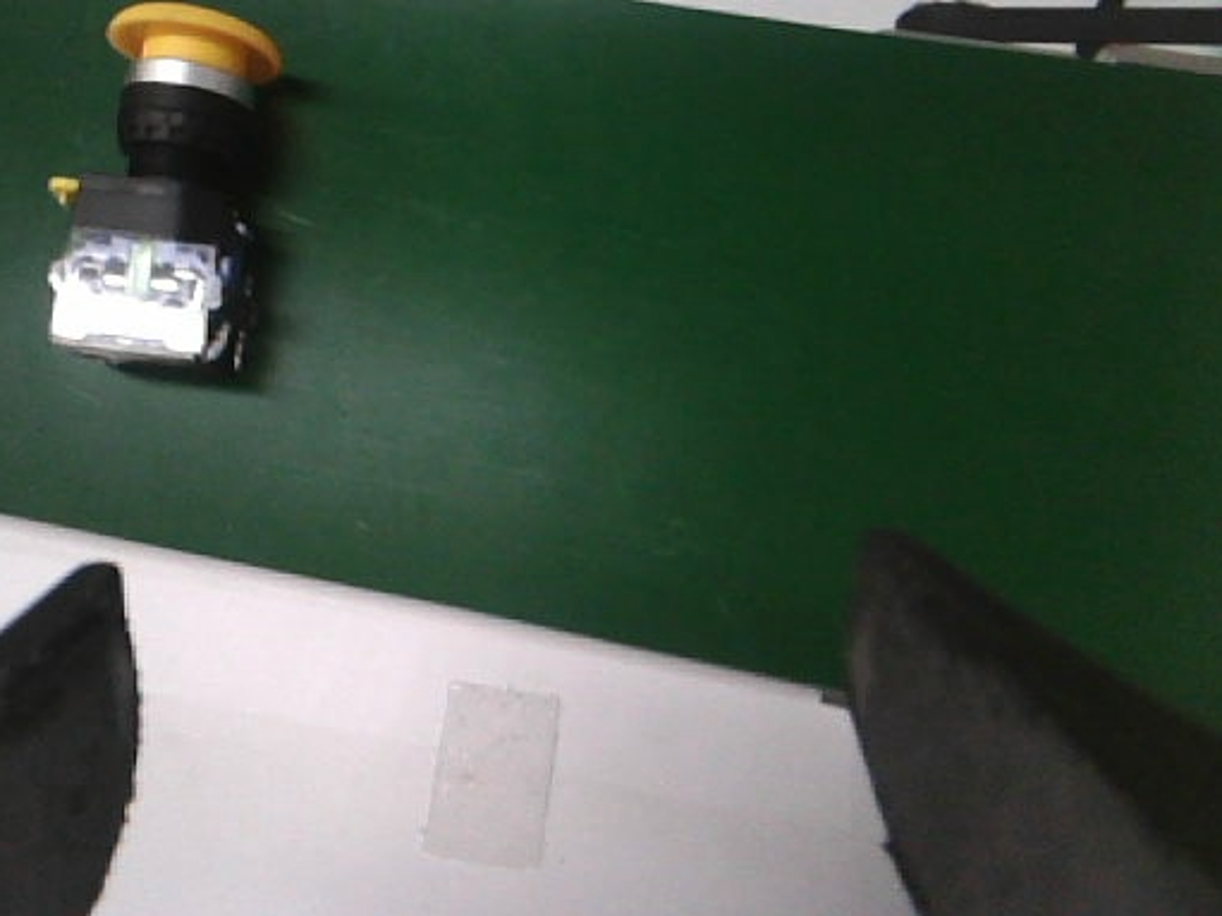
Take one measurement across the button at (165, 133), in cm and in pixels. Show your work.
Physical size ≈ 7.7 cm
Opposite edges: (141, 362), (179, 3)
Apparent size = √((179 − 141)² + (362 − 3)²) = 361 px
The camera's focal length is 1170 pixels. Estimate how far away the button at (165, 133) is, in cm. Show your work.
Depth = focal length × physical size / apparent size = 1170 × 7.7 / 361 = 25.0 cm
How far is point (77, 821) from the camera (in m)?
0.097
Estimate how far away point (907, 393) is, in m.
0.258
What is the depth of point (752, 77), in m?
0.279
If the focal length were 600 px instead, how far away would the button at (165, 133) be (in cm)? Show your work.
Depth = focal length × physical size / apparent size = 600 × 7.7 / 361 = 12.8 cm
